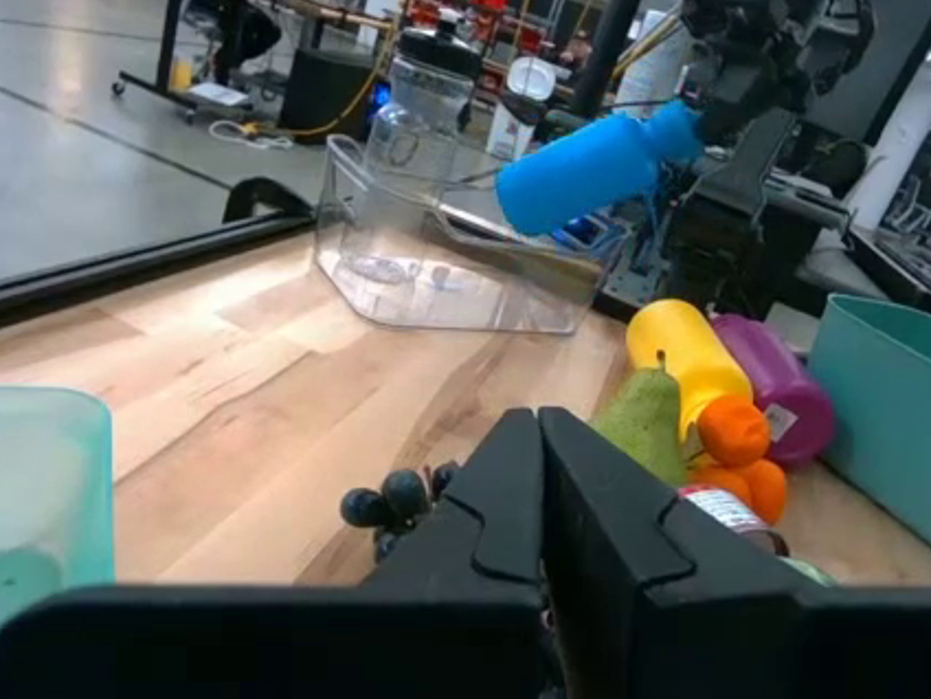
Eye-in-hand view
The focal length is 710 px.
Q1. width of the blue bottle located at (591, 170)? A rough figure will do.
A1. roughly 3 inches

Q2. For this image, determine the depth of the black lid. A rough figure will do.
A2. roughly 22 inches

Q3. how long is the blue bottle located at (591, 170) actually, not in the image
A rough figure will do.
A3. roughly 7 inches

